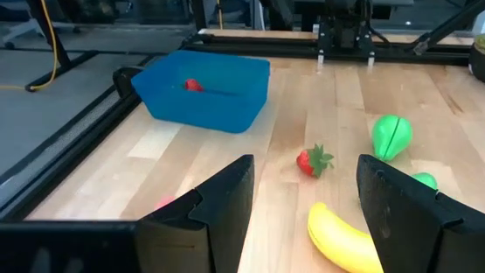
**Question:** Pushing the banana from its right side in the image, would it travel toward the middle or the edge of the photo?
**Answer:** the middle

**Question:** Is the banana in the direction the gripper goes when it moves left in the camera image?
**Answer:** no

